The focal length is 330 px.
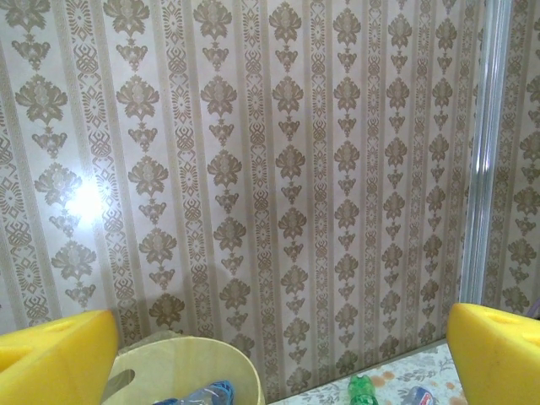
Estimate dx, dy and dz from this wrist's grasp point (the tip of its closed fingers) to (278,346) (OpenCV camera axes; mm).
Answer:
(12, 305, 682)

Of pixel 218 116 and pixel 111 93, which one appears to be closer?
pixel 111 93

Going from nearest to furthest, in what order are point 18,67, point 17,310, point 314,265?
point 18,67 → point 17,310 → point 314,265

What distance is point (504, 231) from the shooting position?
86.9 cm

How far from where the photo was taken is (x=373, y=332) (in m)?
0.884

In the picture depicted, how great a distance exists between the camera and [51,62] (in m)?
0.505

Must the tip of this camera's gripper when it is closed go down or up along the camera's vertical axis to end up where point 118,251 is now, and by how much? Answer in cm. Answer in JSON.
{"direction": "down", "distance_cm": 5.3}

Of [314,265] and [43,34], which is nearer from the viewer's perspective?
[43,34]

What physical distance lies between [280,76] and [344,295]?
0.538m

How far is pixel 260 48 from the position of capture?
0.622m

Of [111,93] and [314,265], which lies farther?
[314,265]

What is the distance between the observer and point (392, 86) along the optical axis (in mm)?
751

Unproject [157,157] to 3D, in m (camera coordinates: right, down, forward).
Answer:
(-0.208, -0.083, 0.592)

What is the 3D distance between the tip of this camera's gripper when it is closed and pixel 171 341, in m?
0.525

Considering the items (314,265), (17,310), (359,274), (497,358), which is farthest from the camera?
(359,274)

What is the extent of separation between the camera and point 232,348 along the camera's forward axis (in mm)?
520

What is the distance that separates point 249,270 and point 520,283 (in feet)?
2.347

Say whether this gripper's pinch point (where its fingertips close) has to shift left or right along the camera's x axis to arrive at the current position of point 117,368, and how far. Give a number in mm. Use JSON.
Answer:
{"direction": "left", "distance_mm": 246}

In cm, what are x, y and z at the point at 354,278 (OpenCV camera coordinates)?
(20.5, 18.8, 82.2)

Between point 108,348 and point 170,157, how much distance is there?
54.3 cm

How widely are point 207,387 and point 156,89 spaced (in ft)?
1.548

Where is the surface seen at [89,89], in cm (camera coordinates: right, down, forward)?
(-30.0, -18.6, 53.1)

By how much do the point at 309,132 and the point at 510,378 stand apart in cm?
65.3

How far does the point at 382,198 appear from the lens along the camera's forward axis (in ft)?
2.640

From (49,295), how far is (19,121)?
0.296 m

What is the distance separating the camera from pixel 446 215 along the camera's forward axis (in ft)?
2.953

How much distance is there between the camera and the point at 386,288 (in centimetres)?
87.1
